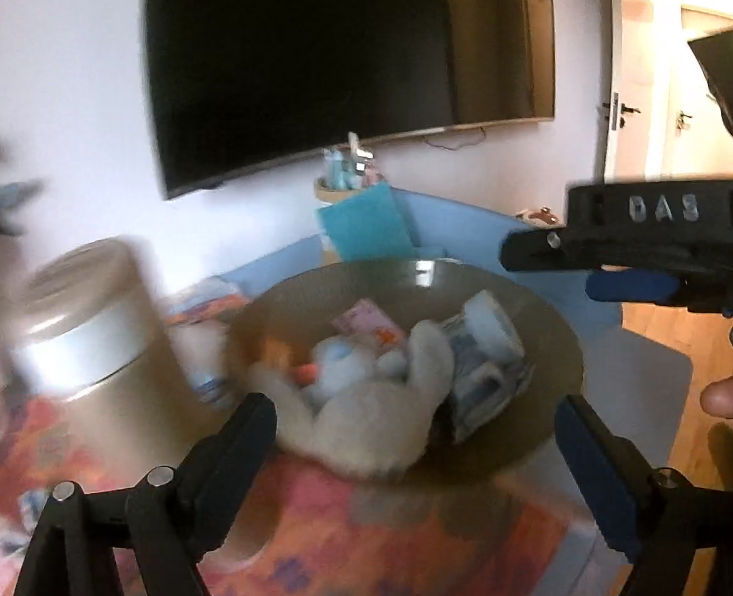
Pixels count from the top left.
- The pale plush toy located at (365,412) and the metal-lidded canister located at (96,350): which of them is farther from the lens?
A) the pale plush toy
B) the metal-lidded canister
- A
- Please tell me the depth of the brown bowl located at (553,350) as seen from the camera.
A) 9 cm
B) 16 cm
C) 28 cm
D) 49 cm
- C
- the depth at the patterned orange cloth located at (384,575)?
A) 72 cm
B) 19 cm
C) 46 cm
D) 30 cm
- B
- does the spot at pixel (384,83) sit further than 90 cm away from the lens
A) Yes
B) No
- B
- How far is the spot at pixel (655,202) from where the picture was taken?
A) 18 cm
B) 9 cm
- B
